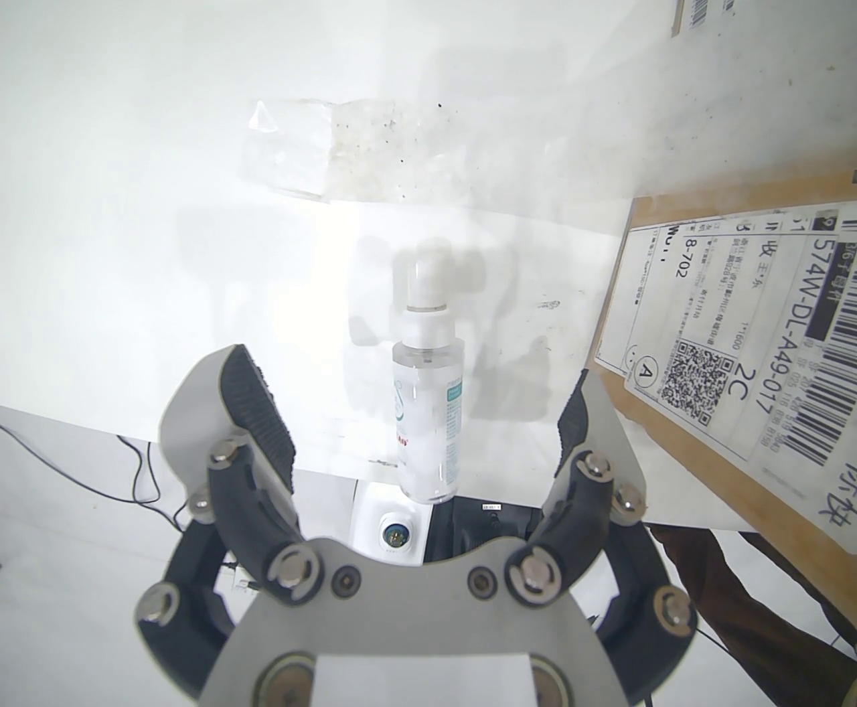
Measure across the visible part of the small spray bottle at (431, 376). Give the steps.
Actual span: about 3.6 cm
Opposite edges: (394, 376), (461, 376)
Span in pixels = 461 - 394 = 67 px
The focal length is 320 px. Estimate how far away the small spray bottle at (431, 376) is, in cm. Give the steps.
Distance = focal length * actual span / span in pixels = 320 * 3.6 / 67 = 17.2 cm
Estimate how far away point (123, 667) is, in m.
1.235
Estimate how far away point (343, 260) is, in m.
0.179
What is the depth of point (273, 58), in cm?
14.6
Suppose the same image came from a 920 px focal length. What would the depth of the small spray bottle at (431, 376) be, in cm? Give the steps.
Distance = focal length * actual span / span in pixels = 920 * 3.6 / 67 = 49.4 cm
